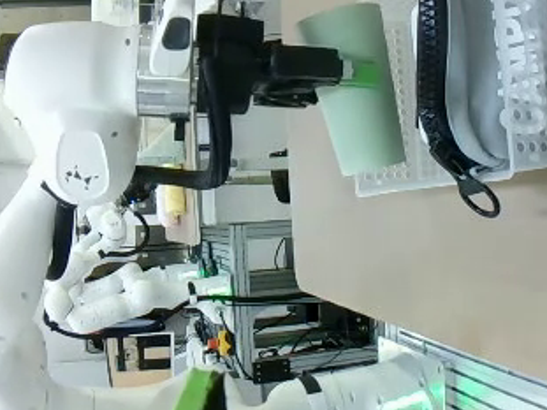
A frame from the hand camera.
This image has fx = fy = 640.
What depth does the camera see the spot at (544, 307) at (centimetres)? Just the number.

59.5

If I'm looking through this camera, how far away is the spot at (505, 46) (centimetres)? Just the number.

42.3

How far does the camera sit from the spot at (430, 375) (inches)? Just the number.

34.1

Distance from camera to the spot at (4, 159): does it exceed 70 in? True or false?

true

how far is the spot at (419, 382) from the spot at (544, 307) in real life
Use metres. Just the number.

0.321

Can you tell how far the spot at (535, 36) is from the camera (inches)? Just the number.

17.1

